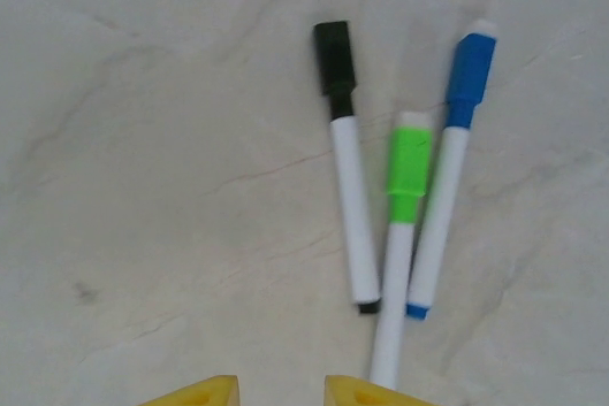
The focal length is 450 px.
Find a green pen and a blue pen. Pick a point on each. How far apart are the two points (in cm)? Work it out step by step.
Green pen: pixel (411, 136), depth ≈ 16.4 cm
Blue pen: pixel (474, 50), depth ≈ 16.4 cm
Difference in the image plane ≈ 4.0 cm
Depth difference = 16.4 - 16.4 = 0.0 cm
Straight-line distance = √(difference in the image plane² + depth difference²) = √(4.0² + 0.0²) = 4.0 cm
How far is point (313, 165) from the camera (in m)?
0.17
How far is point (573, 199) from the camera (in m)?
0.18
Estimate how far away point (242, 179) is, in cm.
16.9
